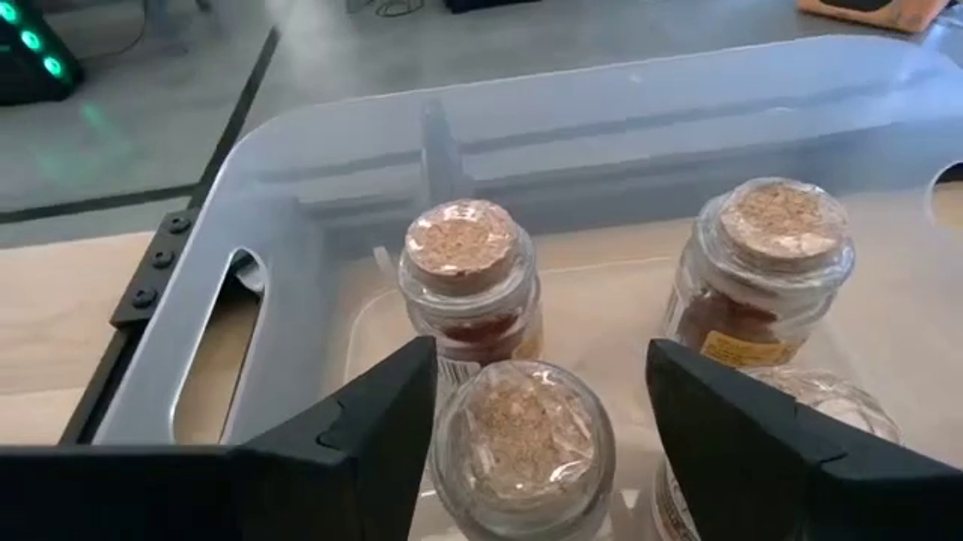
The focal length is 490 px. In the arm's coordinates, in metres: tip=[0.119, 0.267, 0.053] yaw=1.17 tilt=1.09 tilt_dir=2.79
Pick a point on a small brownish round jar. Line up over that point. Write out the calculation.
Small brownish round jar: at (467, 268)
Spot straight below the gripper: (530, 360)
Gap right in the picture ≈ -0.015 m
Gap up in the picture ≈ 0.025 m
Picture right, in the arm's axes = (cos(yaw), sin(yaw)) = (cos(1.17), sin(1.17)) = (0.390, 0.921)
Picture up, in the arm's axes = (-sin(yaw), cos(yaw)) = (-0.921, 0.390)
Move = gap right × picture right + gap up × picture up = -0.015 × (0.390, 0.921) + 0.025 × (-0.921, 0.390) = (-0.029, -0.004) m
Goal = tip + move = (0.119, 0.267) + (-0.029, -0.004) = (0.090, 0.263) m
Length of the move = √((-0.029)² + (-0.004)²) = 0.029 m
Lined up to begin with (within 0.02 m)? 0.029 ≥ 0.02, so no
